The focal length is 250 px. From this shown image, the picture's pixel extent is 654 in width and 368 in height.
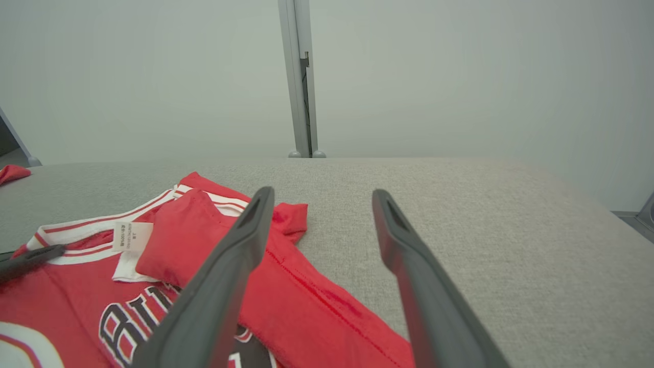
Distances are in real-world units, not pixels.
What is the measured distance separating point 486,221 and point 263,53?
0.58 metres

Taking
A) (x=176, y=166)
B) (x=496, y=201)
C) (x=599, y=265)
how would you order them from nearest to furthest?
1. (x=599, y=265)
2. (x=496, y=201)
3. (x=176, y=166)

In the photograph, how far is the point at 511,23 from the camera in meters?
0.51

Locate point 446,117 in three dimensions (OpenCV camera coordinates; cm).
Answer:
(30.6, -16.3, 63.0)

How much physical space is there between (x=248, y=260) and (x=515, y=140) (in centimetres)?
77.6

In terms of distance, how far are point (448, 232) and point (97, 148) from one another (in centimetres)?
102.9

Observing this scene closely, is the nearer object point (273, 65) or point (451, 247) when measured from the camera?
point (451, 247)

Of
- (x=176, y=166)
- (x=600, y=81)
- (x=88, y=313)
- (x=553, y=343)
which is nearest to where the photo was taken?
(x=553, y=343)

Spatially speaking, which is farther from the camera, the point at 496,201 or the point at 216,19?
the point at 216,19

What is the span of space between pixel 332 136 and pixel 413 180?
38.8cm

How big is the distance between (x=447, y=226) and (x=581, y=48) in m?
0.61

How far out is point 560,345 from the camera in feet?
0.52

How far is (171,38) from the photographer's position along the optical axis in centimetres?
59.2

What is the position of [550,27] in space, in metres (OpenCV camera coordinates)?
(0.478, -0.329, 0.504)

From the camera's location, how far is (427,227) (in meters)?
0.25

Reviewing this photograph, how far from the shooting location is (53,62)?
64.7 cm

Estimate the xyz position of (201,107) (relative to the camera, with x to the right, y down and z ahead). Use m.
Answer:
(-0.341, -0.203, 0.677)

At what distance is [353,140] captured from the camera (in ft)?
2.27

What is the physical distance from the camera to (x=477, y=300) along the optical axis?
187 millimetres

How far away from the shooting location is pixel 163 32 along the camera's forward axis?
588 millimetres

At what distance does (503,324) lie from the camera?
171mm

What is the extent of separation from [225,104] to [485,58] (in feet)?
2.11

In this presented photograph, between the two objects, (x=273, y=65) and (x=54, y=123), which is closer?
(x=273, y=65)
